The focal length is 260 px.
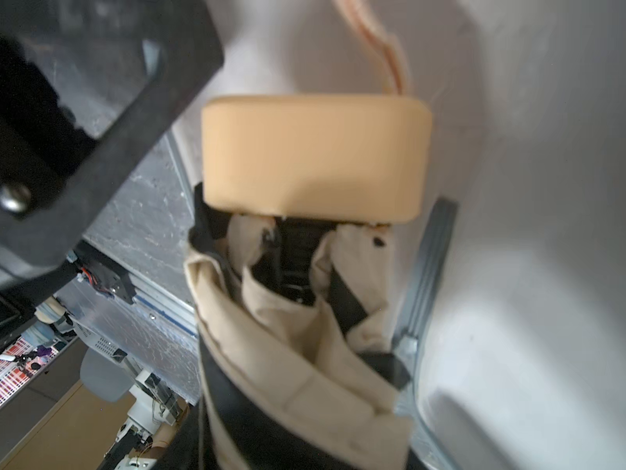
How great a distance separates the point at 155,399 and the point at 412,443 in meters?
0.960

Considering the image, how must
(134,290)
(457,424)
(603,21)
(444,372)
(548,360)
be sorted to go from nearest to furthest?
(603,21) → (548,360) → (444,372) → (457,424) → (134,290)

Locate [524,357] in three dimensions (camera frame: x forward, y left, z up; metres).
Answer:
(0.120, -0.090, -0.049)

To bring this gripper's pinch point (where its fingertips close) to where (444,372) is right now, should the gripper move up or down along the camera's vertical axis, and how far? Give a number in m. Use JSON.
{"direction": "down", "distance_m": 0.019}

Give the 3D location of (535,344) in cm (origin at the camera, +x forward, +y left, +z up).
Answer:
(11.4, -8.9, -4.1)

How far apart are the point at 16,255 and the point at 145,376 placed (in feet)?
2.540

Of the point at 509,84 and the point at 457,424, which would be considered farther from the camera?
the point at 457,424

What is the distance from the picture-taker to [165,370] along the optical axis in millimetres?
525

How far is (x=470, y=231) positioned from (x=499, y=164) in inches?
0.94

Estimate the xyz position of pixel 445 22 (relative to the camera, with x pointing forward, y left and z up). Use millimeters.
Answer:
(65, -31, 47)

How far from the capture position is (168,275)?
0.228 meters

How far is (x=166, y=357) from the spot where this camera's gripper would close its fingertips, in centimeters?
45.0

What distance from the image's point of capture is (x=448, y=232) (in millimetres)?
99

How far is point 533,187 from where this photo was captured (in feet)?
0.264

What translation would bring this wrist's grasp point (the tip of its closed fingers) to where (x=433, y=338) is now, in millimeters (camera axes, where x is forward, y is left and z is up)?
(42, -67, 3)

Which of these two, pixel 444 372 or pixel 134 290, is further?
pixel 134 290

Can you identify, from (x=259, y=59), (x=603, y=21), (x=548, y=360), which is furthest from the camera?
(x=548, y=360)

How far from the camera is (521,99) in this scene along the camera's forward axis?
0.228ft

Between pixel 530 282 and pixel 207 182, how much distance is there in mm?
113

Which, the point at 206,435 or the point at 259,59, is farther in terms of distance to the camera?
the point at 259,59

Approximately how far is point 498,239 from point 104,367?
4.695 feet

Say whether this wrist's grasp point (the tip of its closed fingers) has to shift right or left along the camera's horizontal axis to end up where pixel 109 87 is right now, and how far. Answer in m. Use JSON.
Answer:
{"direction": "left", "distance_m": 0.092}

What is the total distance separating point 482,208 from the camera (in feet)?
0.294

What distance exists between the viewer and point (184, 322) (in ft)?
0.945

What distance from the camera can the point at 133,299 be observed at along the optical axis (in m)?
0.303

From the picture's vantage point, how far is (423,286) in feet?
0.389

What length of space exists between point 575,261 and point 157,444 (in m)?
0.128
